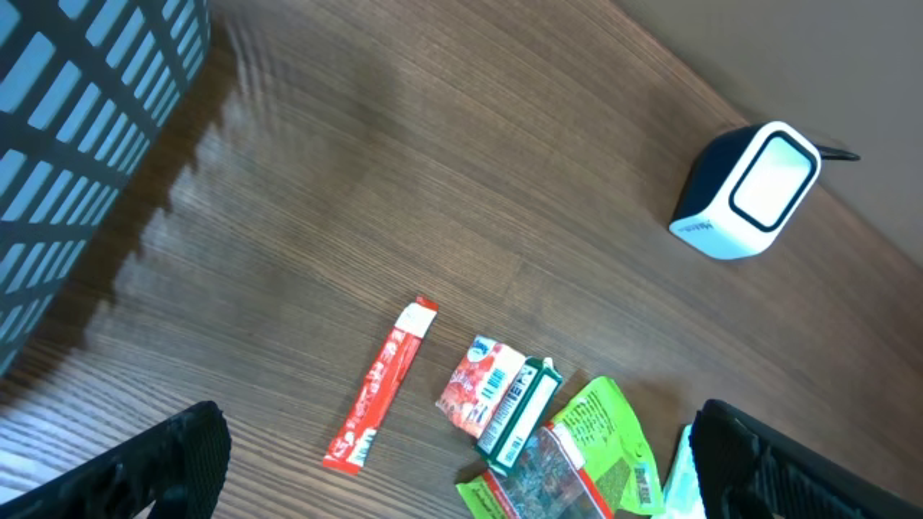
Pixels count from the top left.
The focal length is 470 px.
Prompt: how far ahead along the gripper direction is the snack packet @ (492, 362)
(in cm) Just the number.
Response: 22.8

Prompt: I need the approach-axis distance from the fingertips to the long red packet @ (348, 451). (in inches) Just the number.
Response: 7.7

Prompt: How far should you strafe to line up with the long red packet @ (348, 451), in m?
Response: 0.091 to the left

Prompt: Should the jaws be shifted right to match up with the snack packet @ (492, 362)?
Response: Yes.

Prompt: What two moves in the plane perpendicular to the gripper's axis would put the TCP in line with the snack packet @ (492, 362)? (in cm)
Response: 2.4 to the right, 16.4 down

